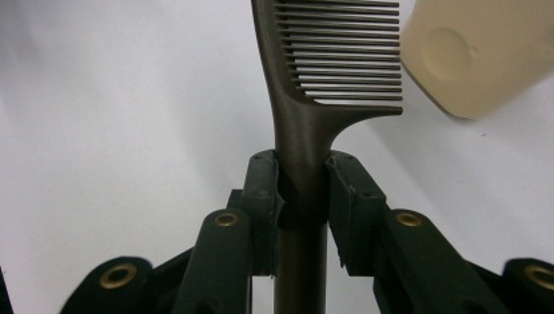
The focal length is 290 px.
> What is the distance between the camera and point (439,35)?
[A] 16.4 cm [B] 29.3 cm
[A]
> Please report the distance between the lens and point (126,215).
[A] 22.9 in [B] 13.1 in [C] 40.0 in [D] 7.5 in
[D]
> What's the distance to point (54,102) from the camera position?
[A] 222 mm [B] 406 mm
[A]
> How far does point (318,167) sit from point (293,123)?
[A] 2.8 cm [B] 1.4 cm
[B]
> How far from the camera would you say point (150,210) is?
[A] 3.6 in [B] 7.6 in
[B]
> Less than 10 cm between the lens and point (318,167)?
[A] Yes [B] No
[A]
